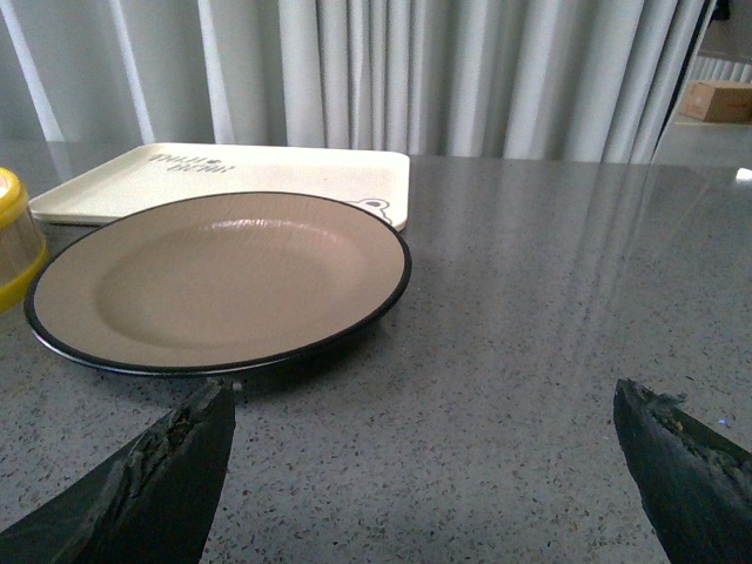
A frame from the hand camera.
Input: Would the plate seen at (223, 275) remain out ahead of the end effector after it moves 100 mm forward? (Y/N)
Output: Y
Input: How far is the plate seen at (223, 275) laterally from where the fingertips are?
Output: It's 118 mm to the left.
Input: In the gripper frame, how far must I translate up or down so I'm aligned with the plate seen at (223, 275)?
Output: It's 90 mm down in the gripper's frame.
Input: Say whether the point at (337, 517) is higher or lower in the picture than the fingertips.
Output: The point at (337, 517) is lower in the picture.
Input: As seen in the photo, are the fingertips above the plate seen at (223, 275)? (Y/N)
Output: N.
